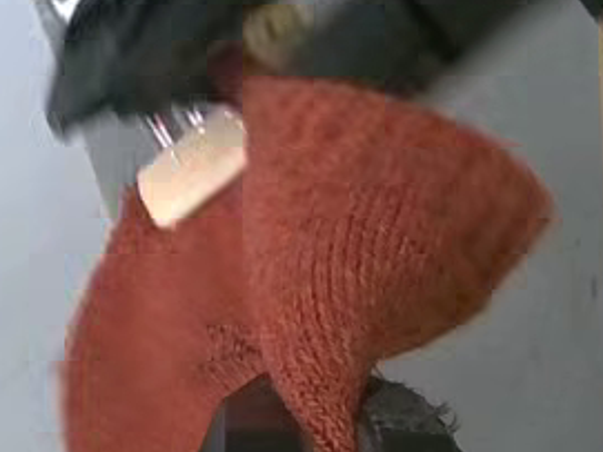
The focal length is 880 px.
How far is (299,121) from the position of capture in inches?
3.58

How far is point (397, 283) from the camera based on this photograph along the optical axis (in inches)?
3.28

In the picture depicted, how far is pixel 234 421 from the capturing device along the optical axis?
0.07 metres

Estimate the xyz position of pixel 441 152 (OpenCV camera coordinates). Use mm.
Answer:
(13, -7, 88)

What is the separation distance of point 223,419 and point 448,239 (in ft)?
0.09

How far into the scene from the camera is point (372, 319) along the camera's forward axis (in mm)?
81

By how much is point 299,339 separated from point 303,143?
2.1cm

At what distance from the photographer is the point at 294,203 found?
0.283 ft

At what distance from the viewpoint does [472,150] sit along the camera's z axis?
0.09m

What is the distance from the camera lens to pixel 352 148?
0.09 m

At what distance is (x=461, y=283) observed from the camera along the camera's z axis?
8.8 cm

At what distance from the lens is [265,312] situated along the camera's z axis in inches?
3.28

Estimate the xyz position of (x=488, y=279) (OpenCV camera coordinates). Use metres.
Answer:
(0.019, 0.006, 0.090)

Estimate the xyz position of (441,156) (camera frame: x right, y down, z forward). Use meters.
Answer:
(0.013, -0.007, 0.088)
